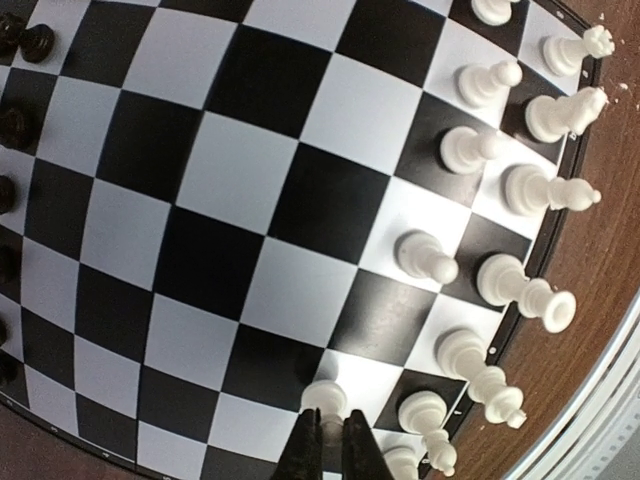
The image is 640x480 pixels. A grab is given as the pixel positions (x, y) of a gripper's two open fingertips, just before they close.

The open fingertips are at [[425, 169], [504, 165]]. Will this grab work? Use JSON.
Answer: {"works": true}

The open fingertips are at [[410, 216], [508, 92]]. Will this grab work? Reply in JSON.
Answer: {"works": false, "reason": "blocked"}

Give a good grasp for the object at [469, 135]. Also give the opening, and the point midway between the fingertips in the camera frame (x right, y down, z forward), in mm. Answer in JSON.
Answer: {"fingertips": [[422, 150], [505, 155]], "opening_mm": 31, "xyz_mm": [44, -32, 100]}

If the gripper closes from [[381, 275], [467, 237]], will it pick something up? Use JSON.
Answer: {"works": true}

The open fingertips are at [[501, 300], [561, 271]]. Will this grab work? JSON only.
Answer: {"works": false, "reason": "misses"}

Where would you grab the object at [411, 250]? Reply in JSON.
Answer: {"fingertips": [[395, 304], [453, 213]]}

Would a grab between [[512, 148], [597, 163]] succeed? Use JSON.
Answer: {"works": false, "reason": "blocked"}

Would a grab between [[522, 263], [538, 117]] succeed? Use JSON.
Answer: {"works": false, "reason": "blocked"}

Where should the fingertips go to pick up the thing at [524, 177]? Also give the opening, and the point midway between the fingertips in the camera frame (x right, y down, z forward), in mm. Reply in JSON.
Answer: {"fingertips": [[533, 148], [534, 236]], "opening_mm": 31, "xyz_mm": [72, -20, 101]}

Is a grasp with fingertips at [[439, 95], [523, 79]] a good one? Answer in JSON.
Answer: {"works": true}

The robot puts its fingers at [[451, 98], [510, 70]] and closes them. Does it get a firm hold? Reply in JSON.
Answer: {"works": true}

